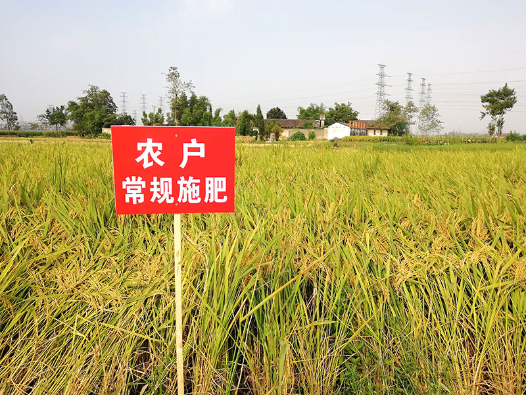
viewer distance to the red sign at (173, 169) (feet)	6.4
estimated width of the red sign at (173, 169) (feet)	1.9
